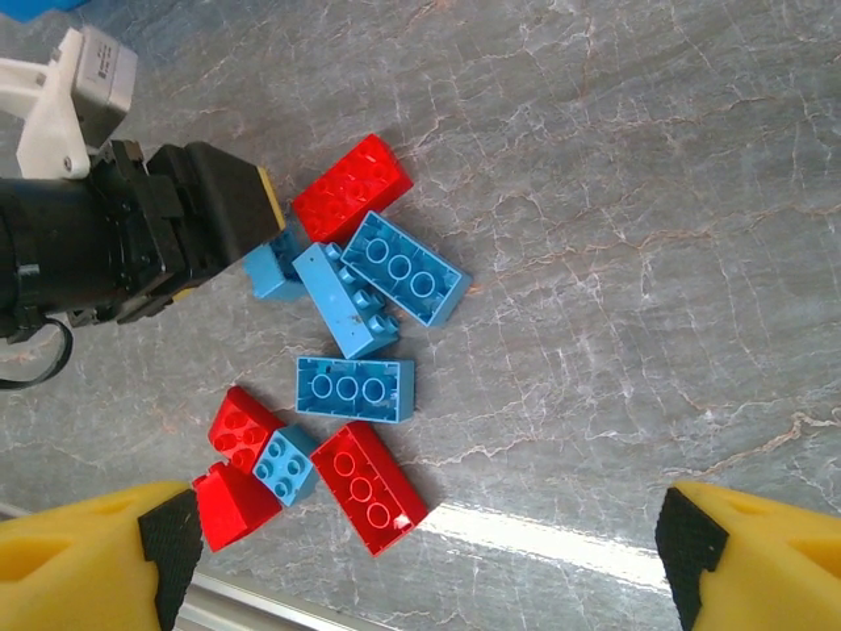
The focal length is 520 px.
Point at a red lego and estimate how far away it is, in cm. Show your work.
Pixel: (355, 463)
Endpoints: (334, 435), (402, 535)
Size in the image = sqrt((402 - 334)^2 + (535 - 435)^2) = 121 px
Physical size: about 6.3 cm
Depth = focal length * physical size / size in the image = 520 * 6.3 / 121 = 27.1 cm
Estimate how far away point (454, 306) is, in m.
0.274
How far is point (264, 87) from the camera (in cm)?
33.3
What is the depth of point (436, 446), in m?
0.279
